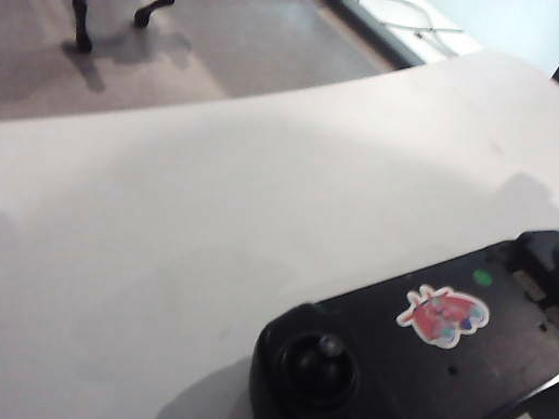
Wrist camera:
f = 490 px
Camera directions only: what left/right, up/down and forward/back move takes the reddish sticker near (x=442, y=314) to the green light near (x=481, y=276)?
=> right by 1.1 inches / up by 0.7 inches / forward by 0.9 inches
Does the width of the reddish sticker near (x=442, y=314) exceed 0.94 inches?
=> yes
